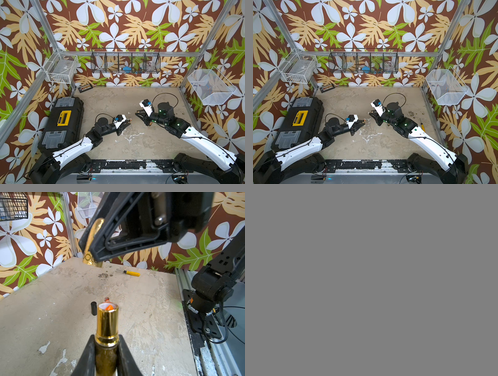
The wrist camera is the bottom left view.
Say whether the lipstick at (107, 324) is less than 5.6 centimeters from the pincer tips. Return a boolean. True
